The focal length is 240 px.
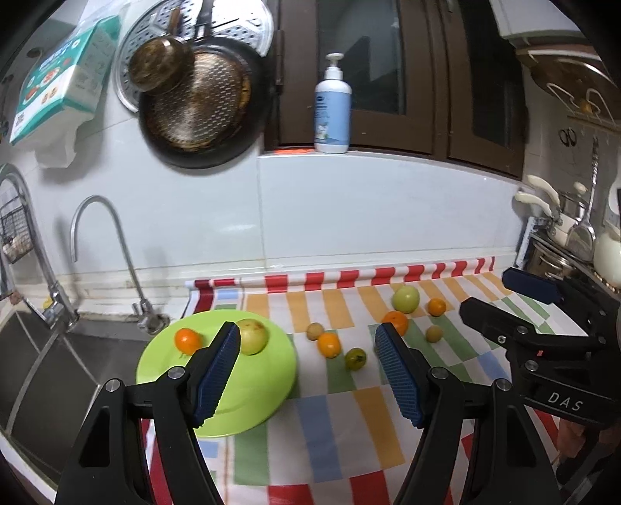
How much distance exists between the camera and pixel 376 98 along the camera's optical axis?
1.261 ft

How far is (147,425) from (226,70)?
470mm

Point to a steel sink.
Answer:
[42, 373]

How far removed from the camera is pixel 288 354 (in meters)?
0.293

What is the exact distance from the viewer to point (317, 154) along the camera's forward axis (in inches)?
14.23

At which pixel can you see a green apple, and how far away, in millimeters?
(406, 299), 376 millimeters

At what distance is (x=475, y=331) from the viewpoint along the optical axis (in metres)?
0.330

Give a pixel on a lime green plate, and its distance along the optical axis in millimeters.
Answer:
(248, 388), 256 millimeters

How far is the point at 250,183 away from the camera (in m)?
0.368

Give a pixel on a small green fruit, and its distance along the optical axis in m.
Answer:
(355, 358), 0.282 m

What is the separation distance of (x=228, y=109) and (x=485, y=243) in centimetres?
63.6

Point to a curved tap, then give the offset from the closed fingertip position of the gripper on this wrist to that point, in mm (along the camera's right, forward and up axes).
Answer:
[124,247], offset (-281, 156, 60)

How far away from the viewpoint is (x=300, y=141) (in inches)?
16.02

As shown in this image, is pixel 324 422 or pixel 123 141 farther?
pixel 123 141

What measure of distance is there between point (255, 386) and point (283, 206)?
28.2 centimetres

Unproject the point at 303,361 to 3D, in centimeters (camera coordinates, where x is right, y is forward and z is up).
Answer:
(-0.6, 30.5, -13.2)

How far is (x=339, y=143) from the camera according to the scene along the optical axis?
364mm

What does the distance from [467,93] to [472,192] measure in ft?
0.845

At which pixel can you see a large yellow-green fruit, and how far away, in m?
(253, 336), 0.290 m

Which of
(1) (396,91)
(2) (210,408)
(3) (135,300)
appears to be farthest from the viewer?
(3) (135,300)

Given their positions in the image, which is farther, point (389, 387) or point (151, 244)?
point (151, 244)

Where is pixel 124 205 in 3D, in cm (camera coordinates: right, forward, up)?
(-34.6, 34.2, 11.0)

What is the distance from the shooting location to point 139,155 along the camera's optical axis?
30.7cm
